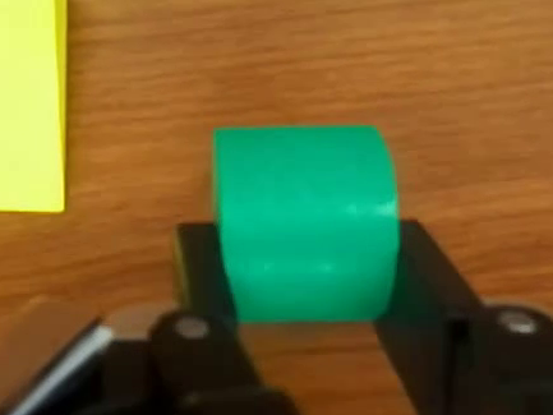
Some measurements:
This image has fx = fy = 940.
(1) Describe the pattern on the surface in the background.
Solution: Brown wood grain
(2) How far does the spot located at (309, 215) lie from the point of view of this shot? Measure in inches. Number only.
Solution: 6.3
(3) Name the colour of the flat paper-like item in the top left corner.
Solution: It is bright yellow.
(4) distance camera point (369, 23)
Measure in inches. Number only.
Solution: 9.9
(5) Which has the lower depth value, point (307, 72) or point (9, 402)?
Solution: point (9, 402)
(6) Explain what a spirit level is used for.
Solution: A spirit level is used to check whether a surface is perfectly horizontal or vertical.
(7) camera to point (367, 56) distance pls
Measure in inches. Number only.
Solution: 9.9
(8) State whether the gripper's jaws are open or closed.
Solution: The jaws are open, with an object sitting between them.
